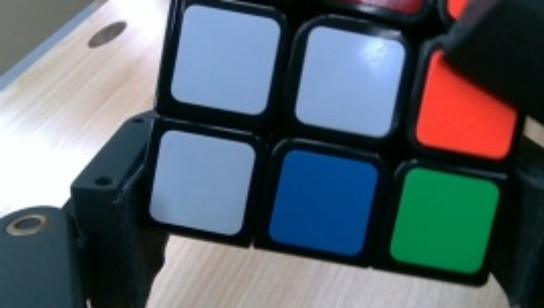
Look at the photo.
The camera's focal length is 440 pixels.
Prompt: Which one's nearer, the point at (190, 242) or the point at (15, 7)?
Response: The closer one is the point at (190, 242).

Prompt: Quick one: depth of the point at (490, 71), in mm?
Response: The point at (490, 71) sits about 67 mm away.

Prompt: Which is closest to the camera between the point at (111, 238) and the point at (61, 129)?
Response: The point at (111, 238), I think.

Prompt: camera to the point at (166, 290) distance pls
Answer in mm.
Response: About 215 mm.

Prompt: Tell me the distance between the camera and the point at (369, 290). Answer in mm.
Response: Close to 179 mm.

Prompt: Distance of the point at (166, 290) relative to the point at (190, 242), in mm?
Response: My estimate is 27 mm.

